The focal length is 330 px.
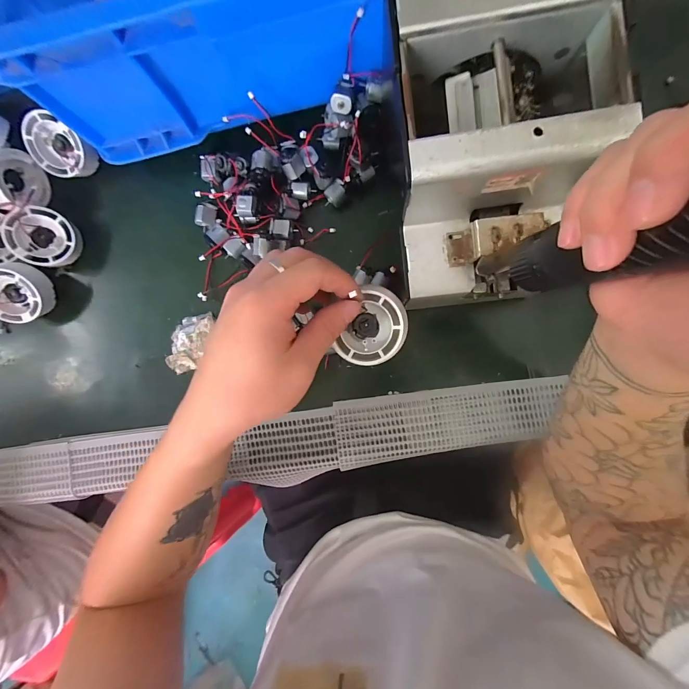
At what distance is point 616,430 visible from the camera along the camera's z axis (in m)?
0.207

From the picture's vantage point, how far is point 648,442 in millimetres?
203

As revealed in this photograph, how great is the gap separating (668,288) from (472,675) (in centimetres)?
24.4

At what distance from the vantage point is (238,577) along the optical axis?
1.095m

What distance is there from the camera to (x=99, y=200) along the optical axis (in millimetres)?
347

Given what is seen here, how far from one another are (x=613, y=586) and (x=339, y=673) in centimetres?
20.6

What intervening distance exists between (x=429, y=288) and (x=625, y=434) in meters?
0.154

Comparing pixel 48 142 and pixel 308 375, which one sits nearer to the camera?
pixel 308 375

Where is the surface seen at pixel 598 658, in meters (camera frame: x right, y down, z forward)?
(0.157, 0.195, 0.205)

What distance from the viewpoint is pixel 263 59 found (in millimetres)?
278

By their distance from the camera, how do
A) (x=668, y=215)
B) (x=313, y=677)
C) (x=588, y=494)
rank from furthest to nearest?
(x=588, y=494)
(x=313, y=677)
(x=668, y=215)

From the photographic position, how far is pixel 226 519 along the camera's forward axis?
94.6 centimetres

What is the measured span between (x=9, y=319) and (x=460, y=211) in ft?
1.443

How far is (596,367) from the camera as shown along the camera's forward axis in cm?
19.8

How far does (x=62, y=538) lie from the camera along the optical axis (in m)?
0.485

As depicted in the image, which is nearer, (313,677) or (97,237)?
(313,677)

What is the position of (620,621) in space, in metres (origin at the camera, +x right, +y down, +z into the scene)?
(0.193, 0.194, 0.232)

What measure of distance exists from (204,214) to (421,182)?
0.231 metres

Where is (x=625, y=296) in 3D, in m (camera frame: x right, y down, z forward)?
(0.130, -0.022, 0.152)

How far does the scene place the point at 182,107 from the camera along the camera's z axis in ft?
0.945

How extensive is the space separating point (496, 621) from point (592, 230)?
27.5 centimetres

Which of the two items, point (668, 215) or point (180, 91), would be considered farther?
point (180, 91)

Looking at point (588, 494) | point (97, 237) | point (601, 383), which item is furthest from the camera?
point (97, 237)
